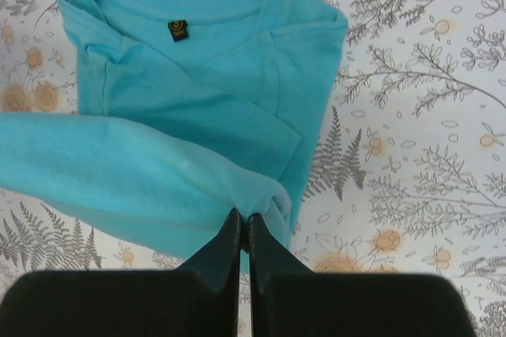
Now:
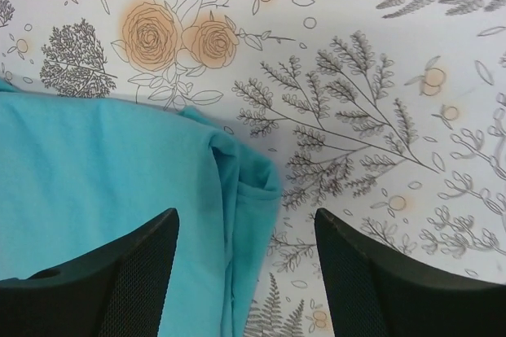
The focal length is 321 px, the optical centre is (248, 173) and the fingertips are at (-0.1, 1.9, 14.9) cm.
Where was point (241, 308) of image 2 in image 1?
[308, 148]
